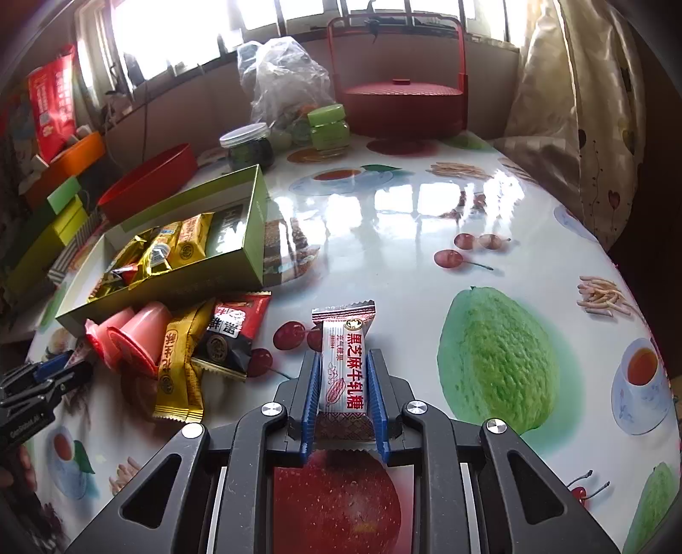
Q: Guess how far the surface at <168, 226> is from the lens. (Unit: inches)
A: about 8.6 in
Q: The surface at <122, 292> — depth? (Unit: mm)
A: about 147 mm
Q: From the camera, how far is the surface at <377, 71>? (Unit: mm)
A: about 419 mm
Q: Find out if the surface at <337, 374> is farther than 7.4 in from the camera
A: no
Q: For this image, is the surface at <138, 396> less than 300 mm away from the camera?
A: yes
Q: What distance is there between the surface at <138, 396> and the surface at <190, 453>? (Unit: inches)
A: about 5.0 in
